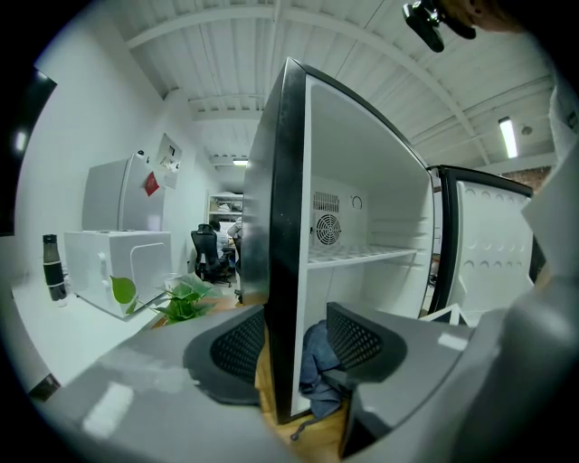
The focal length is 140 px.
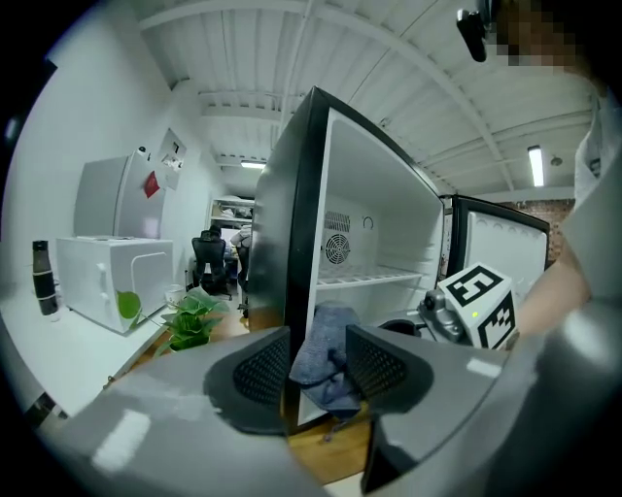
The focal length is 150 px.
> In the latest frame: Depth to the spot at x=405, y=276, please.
30.0cm.
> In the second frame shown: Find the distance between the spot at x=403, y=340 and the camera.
I'd estimate 6.0cm.
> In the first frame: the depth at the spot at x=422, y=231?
The depth is 27.6cm.
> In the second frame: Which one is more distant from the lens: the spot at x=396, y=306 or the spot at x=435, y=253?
The spot at x=396, y=306 is the farther one.
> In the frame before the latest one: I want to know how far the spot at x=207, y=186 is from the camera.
That's 285.5cm.
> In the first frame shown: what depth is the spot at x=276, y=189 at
9.0cm or so.
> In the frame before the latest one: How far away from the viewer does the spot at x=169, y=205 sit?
Looks like 150.4cm.
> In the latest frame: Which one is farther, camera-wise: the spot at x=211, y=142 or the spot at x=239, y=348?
That's the spot at x=211, y=142.
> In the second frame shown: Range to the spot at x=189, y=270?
It's about 210.2cm away.
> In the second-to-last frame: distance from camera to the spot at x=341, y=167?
Its depth is about 28.6cm.
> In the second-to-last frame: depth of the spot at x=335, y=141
Estimated at 19.4cm.
